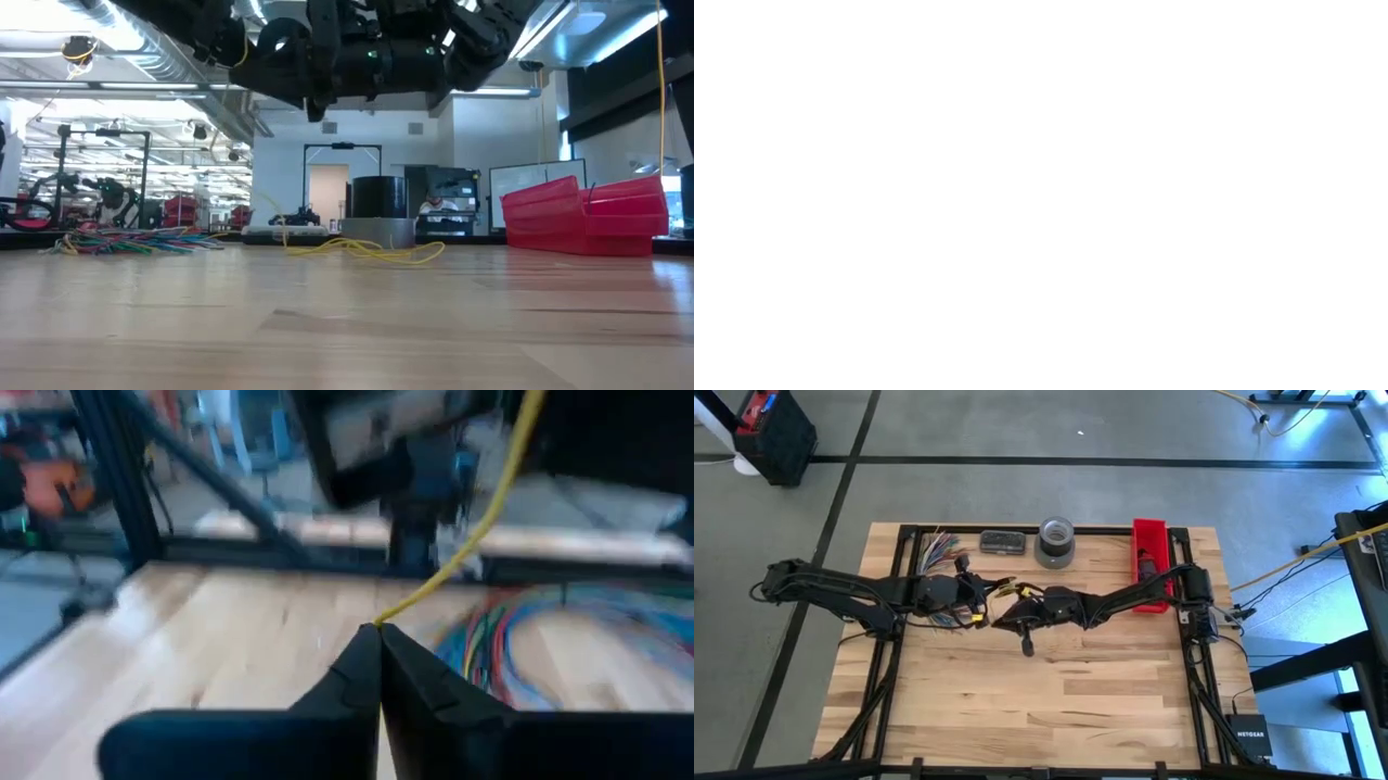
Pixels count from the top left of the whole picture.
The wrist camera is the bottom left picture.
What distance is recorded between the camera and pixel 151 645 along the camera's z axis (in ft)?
1.149

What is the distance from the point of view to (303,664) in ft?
1.066

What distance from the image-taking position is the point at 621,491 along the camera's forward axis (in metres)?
0.091

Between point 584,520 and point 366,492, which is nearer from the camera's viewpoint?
point 366,492

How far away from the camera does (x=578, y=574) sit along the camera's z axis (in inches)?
16.31

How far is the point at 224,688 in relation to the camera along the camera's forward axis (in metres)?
0.302

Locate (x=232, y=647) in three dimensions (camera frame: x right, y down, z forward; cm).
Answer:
(-11.1, 6.5, 34.5)

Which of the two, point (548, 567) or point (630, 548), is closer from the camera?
point (548, 567)

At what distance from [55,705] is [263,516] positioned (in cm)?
27.0

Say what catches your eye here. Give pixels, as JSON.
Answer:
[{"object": "free yellow cord", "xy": [466, 550]}]

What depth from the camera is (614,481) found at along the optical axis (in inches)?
3.55

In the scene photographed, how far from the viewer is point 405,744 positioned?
75mm

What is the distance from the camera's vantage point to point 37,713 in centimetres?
28.5

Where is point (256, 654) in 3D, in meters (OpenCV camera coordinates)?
(-0.086, 0.069, 0.337)

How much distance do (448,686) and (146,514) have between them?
0.491 metres

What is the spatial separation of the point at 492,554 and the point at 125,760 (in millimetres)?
465

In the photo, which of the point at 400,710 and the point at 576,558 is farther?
the point at 576,558

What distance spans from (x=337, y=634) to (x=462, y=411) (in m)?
0.281
